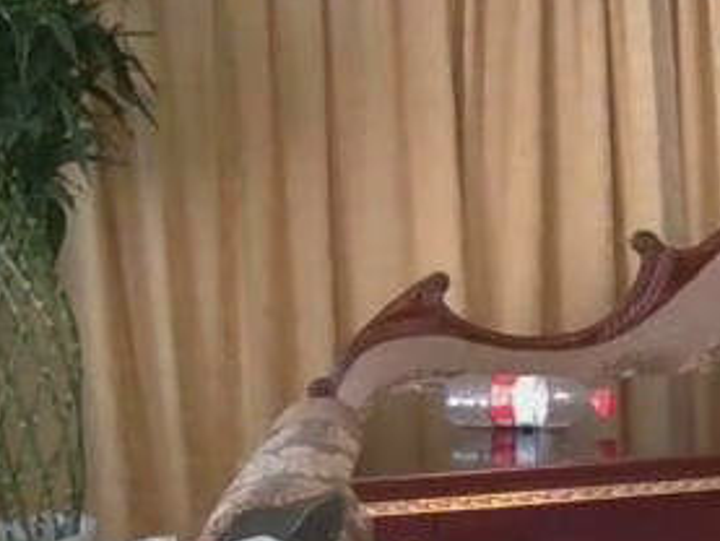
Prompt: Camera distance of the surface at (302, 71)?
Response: I'd say 320.4cm.

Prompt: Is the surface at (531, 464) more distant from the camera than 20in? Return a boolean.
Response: true

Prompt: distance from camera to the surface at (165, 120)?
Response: It's about 323.4cm away.

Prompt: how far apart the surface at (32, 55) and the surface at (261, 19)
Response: Around 86.3cm, point to point.

